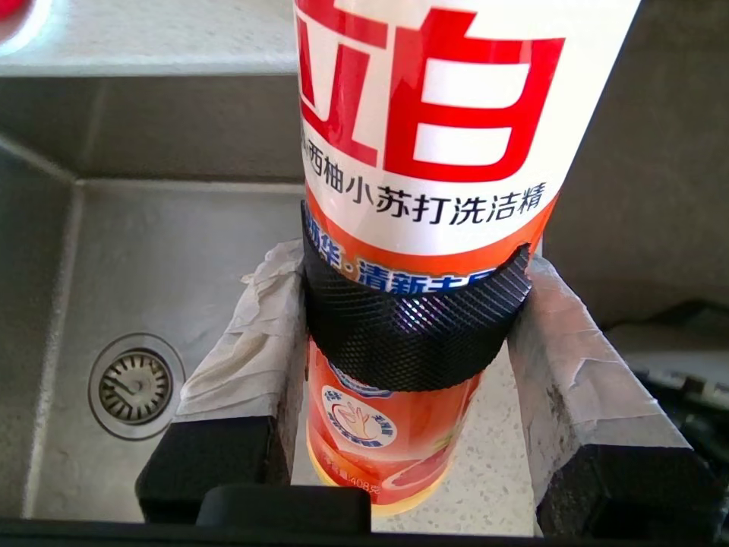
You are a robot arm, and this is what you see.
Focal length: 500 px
Camera-to-pixel (509, 292) range? I need it in cm. Just the number.
Answer: 11
Distance from camera to pixel (124, 218) minus distance to pixel (538, 207): what is it? I need it in cm. Just the number.
Answer: 48
Need to know the nearer one: pixel (474, 67) or pixel (693, 150).
Answer: pixel (474, 67)
Say whether pixel (660, 320) is located less than 40 centimetres from the camera that shot this. Reply YES or NO.
Answer: NO
From where this photo was taken, how far away is pixel (205, 341)? I need it in cm. Just the number.
Answer: 54
